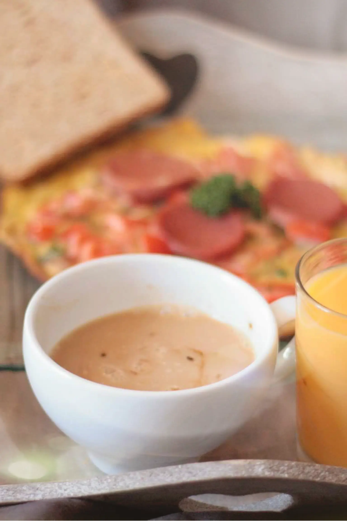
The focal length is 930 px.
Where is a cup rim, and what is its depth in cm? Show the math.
Location: (139, 393)
Edge pixels: (25, 320), (275, 336)
Apparent span = √((275 - 25)² + (336 - 320)²) = 251 px
Real span ≈ 9.6 cm
Depth = focal length × real span / apparent span = 930 × 9.6 / 251 = 35.6 cm
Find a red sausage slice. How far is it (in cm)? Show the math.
Location: (146, 175)
Edge pixels: (102, 175), (198, 175)
Apparent span = 198 - 102 = 96 px
Real span ≈ 6.4 cm
Depth = focal length × real span / apparent span = 930 × 6.4 / 96 = 62.0 cm
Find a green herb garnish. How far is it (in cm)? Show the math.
Location: (225, 196)
Edge pixels: (190, 195), (260, 198)
Apparent span = √((260 - 190)² + (198 - 195)²) = 70 px
Real span ≈ 4.3 cm
Depth = focal length × real span / apparent span = 930 × 4.3 / 70 = 57.1 cm
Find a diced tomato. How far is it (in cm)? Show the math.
Location: (307, 231)
Edge pixels: (285, 229), (331, 234)
Apparent span = √((331 - 285)² + (234 - 229)²) = 46 px
Real span ≈ 2.7 cm
Depth = focal length × real span / apparent span = 930 × 2.7 / 46 = 54.6 cm
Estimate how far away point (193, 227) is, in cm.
54.9
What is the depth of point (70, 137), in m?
0.666
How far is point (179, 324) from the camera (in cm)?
38.2
